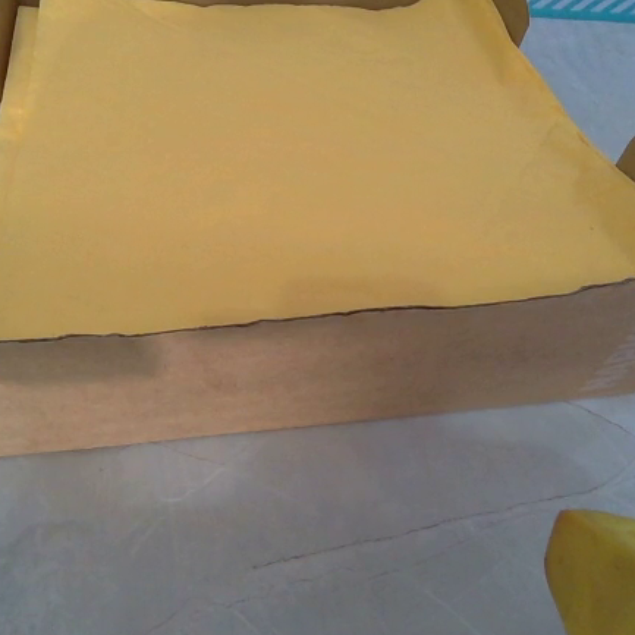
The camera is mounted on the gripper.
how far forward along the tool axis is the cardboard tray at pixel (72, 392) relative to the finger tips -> About 0.046 m.
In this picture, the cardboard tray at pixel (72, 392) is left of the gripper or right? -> Left, judging by the image.
